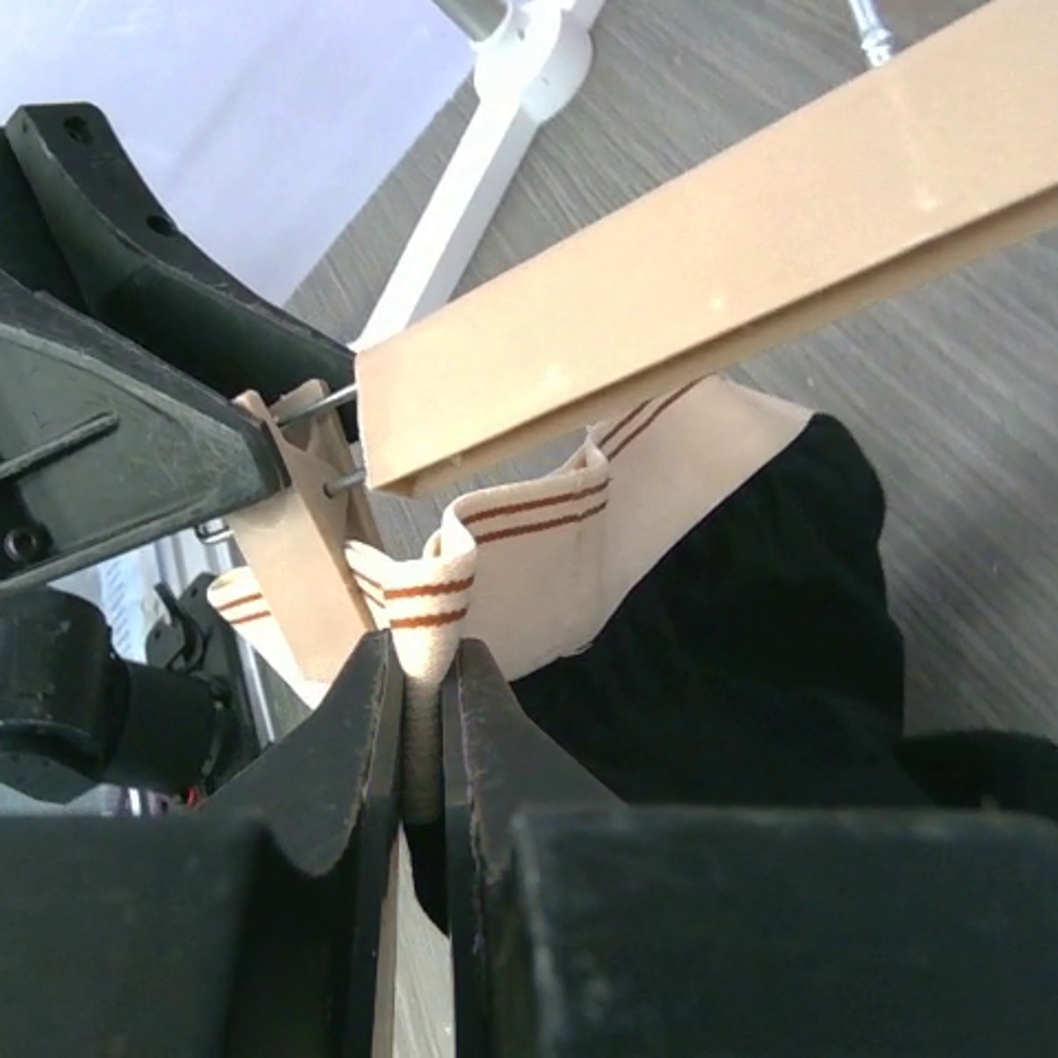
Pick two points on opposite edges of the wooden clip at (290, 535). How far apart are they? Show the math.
Actual size ≈ 2.6 cm
Opposite edges: (243, 553), (369, 507)
Apparent size = √((369 − 243)² + (553 − 507)²) = 134 px
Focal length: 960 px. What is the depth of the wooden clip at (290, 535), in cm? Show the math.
Distance from the camera = focal length × actual size / apparent size = 960 × 2.6 / 134 = 18.6 cm
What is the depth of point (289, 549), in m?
0.178
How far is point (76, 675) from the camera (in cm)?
42.4
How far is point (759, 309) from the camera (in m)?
0.122
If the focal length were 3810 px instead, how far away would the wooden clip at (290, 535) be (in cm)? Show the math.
Distance from the camera = focal length × actual size / apparent size = 3810 × 2.6 / 134 = 73.9 cm
